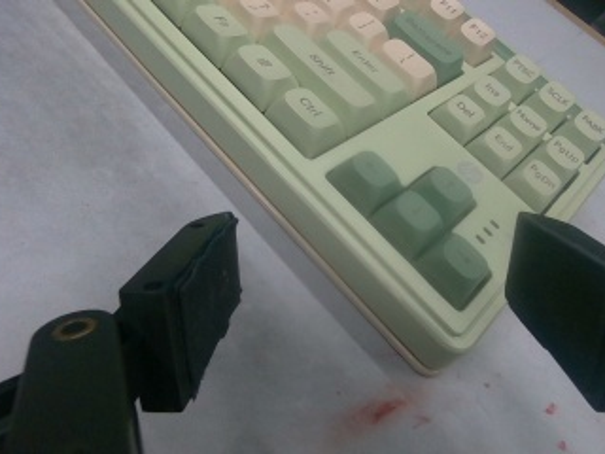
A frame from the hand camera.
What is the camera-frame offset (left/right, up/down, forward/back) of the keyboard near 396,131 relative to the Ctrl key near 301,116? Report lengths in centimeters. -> right by 3.2 centimeters, then down by 0.0 centimeters, then forward by 1.8 centimeters
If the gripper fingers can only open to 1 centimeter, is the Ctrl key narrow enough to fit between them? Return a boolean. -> false
